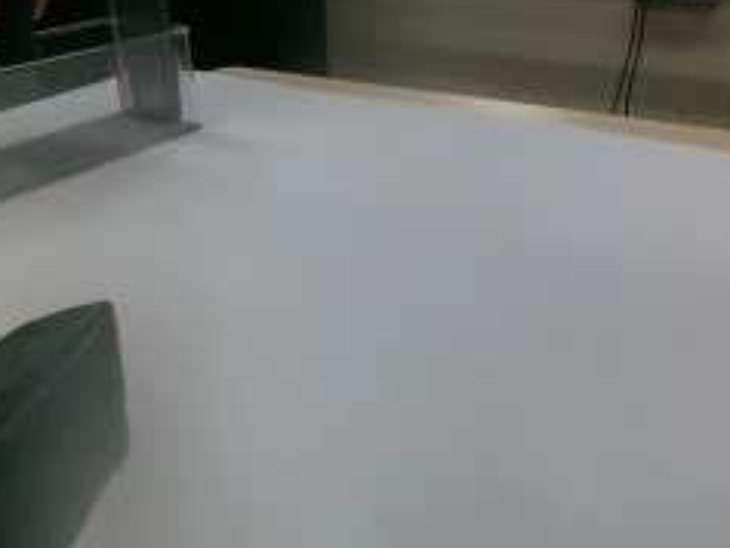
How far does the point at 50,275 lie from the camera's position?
32.2cm

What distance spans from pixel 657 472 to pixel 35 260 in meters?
0.30

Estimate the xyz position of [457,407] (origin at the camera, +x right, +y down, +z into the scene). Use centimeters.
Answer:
(3.1, 4.5, 22.4)

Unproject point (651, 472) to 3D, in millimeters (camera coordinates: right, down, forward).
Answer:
(85, 59, 194)

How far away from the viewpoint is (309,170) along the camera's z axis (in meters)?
0.42

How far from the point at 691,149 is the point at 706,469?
280mm

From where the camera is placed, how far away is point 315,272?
0.31 meters

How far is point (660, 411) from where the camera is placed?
0.21 m

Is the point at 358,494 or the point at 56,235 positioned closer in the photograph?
the point at 358,494

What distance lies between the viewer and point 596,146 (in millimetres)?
429

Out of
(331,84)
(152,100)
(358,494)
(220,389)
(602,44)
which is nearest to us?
(358,494)

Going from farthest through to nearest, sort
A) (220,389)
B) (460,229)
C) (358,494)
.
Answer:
1. (460,229)
2. (220,389)
3. (358,494)

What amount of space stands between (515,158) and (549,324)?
0.18m

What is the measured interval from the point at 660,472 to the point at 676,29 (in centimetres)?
140.7

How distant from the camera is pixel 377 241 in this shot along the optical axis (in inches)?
13.13

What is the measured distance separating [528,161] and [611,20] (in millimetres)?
1184

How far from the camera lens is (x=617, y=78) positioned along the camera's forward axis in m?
1.46

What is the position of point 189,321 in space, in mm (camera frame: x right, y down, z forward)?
(-73, 20, 281)

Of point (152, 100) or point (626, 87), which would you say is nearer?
point (152, 100)

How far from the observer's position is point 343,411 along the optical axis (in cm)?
22.7

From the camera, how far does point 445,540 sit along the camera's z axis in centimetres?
17.9

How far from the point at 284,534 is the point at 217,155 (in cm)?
32.0

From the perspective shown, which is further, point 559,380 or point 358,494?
point 559,380
